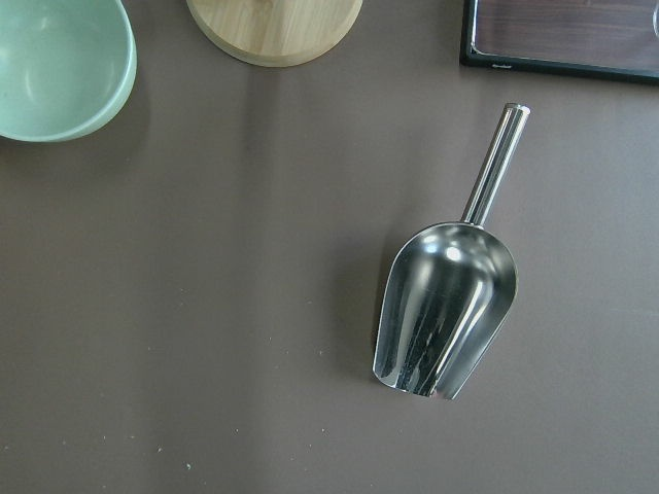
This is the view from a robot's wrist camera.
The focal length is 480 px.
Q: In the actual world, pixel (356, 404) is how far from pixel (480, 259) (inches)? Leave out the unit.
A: 6.1
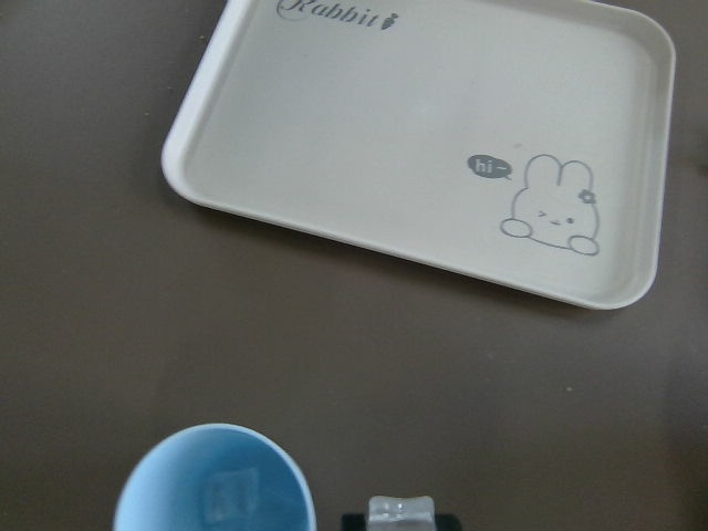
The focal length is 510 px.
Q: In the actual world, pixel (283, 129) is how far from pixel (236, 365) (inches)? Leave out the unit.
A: 6.2
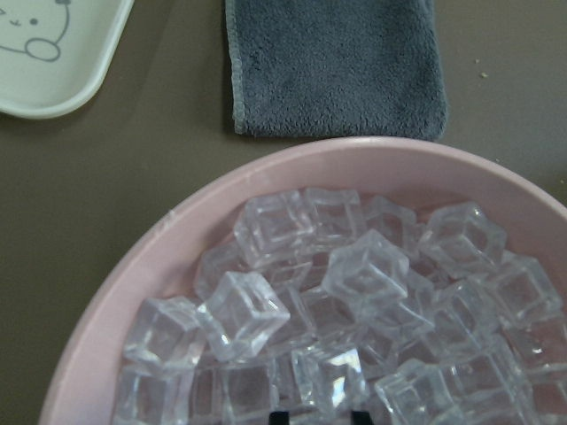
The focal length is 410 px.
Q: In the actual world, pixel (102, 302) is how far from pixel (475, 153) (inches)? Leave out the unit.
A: 8.8
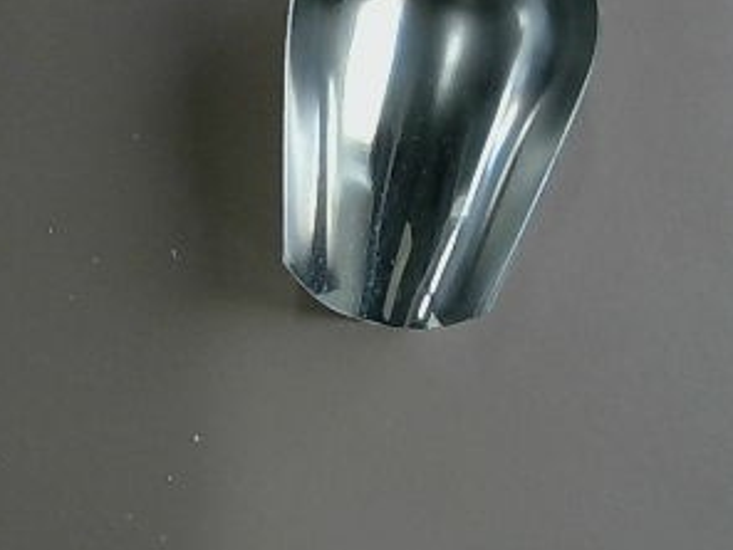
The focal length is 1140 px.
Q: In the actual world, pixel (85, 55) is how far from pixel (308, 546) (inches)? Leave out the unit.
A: 7.3
